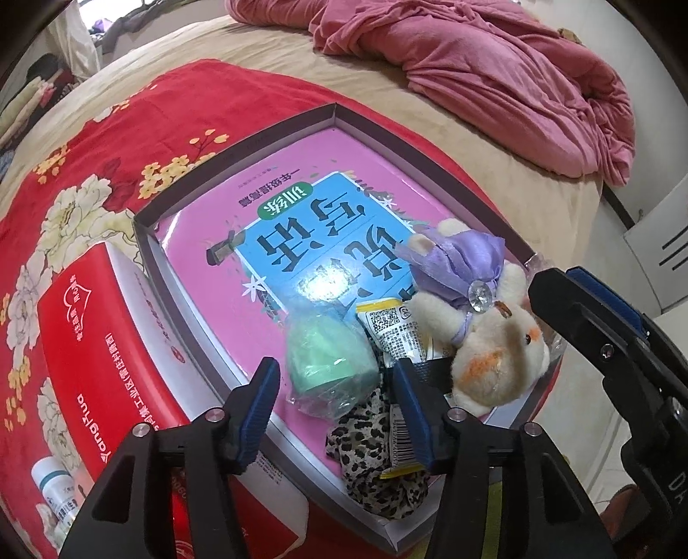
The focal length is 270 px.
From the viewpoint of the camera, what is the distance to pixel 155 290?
142 millimetres

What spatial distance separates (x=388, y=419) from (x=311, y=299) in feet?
0.299

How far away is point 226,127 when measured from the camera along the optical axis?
0.247 m

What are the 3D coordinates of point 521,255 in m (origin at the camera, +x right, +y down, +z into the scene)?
(0.149, -0.032, 0.179)

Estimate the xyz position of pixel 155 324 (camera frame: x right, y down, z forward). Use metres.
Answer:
(-0.092, 0.015, 0.110)

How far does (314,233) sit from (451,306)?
0.116 meters

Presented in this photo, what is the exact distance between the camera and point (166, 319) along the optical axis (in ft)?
0.439

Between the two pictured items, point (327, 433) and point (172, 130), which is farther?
point (172, 130)

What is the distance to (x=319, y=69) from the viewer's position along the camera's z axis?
340mm

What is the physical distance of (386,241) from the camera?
19.5 cm

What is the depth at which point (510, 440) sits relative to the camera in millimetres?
62

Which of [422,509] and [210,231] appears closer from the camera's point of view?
[422,509]

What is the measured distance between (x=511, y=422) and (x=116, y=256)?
0.853 ft

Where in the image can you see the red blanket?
[99,142]

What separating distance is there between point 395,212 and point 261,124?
190mm

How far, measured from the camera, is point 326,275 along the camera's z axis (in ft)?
0.599

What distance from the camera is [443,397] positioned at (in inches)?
3.40

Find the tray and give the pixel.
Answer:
(148, 241)

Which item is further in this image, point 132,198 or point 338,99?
point 338,99
